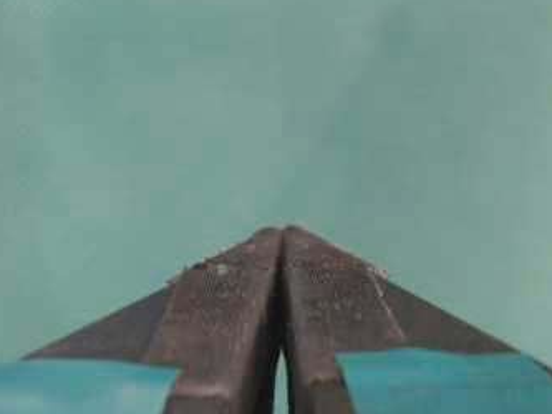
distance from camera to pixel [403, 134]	234 millimeters.
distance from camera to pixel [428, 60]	229 millimeters.
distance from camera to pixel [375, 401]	81 millimeters.
